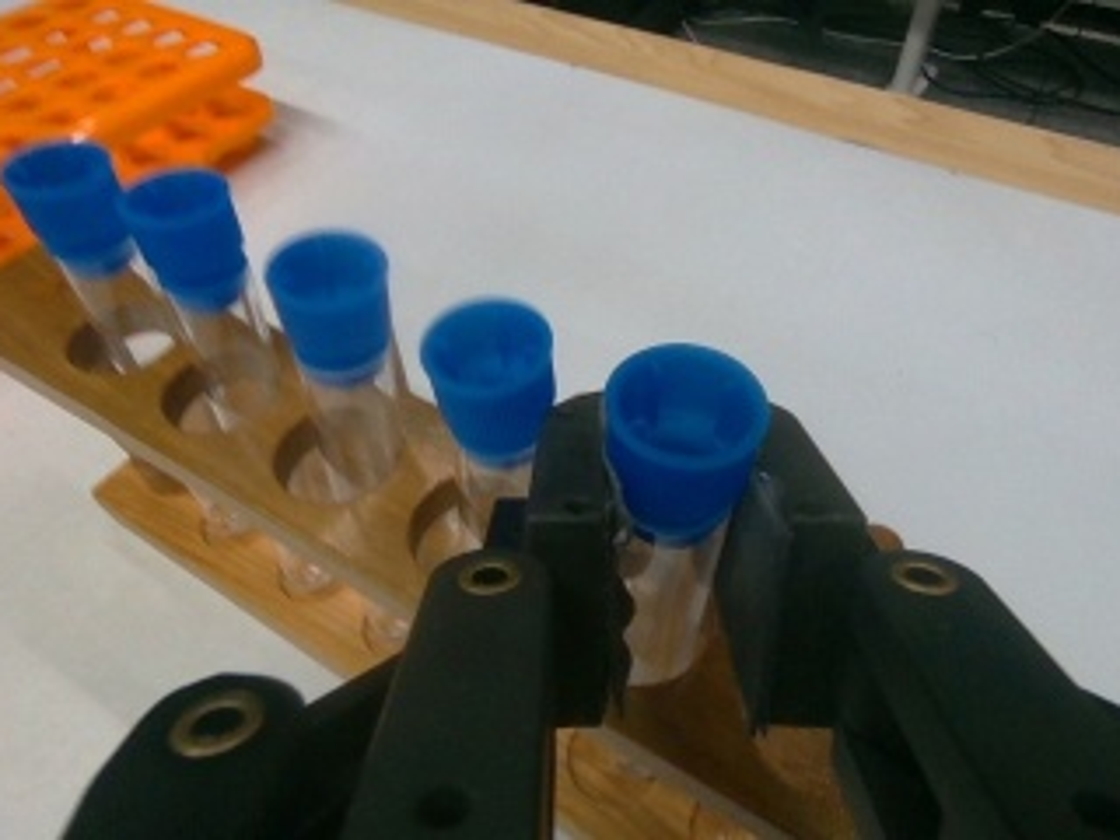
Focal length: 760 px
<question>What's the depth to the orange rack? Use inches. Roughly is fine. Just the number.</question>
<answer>12</answer>
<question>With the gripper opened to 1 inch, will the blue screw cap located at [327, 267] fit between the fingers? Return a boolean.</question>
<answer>True</answer>
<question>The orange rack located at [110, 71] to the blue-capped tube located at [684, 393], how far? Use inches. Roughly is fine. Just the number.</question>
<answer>13</answer>
